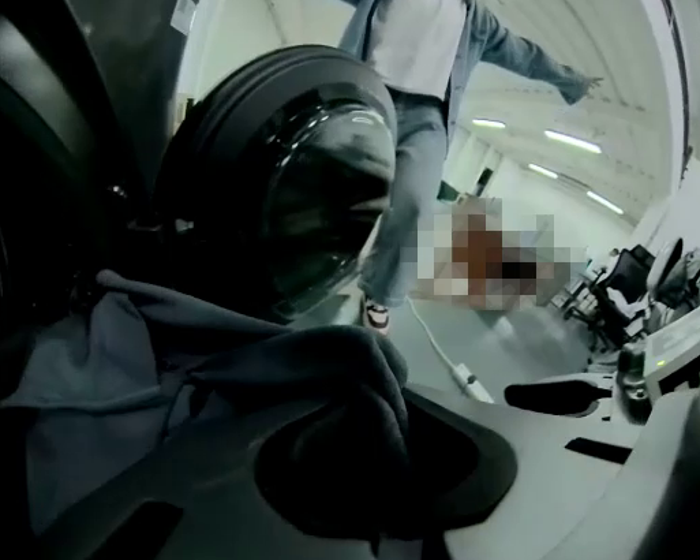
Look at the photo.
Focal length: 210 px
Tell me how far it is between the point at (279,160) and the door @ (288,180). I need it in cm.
2.3 centimetres

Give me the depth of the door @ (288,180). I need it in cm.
19.1 centimetres

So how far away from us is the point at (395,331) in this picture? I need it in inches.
31.7 inches

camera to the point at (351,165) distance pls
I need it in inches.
10.4 inches

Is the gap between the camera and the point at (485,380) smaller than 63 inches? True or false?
true

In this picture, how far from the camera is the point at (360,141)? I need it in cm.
24.7 centimetres

